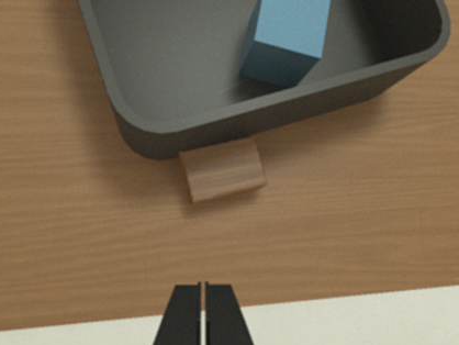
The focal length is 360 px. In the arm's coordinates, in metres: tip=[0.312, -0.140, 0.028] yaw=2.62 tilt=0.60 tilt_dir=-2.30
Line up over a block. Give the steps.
Block: pixel (222, 170)
Where the gripper would land if it went straight down: (182, 279)
Gap right in the picture ≈ 0.021 m
Gap up in the picture ≈ 0.060 m
Picture right, in the arm's axes = (cos(yaw), sin(yaw)) = (cos(2.62), sin(2.62)) = (-0.867, 0.498)
Picture up, in the arm's axes = (-sin(yaw), cos(yaw)) = (-0.498, -0.867)
Move = gap right × picture right + gap up × picture up = 0.021 × (-0.867, 0.498) + 0.060 × (-0.498, -0.867) = (-0.048, -0.042) m
Goal = tip + move = (0.312, -0.140) + (-0.048, -0.042) = (0.264, -0.182) m
Length of the move = √((-0.048)² + (-0.042)²) = 0.064 m
Lined up before the move (within 0.02 m)? 0.064 ≥ 0.02, so no
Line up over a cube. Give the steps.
Cube: pixel (283, 40)
Where the gripper would land if it went straight down: (182, 279)
Gap right in the picture ≈ 0.050 m
Gap up in the picture ≈ 0.127 m
Picture right, in the arm's axes = (cos(yaw), sin(yaw)) = (cos(2.62), sin(2.62)) = (-0.867, 0.498)
Picture up, in the arm's axes = (-sin(yaw), cos(yaw)) = (-0.498, -0.867)
Move = gap right × picture right + gap up × picture up = 0.050 × (-0.867, 0.498) + 0.127 × (-0.498, -0.867) = (-0.107, -0.085) m
Goal = tip + move = (0.312, -0.140) + (-0.107, -0.085) = (0.205, -0.225) m
Length of the move = √((-0.107)² + (-0.085)²) = 0.137 m
Lined up before the move (within 0.02 m)? 0.137 ≥ 0.02, so no
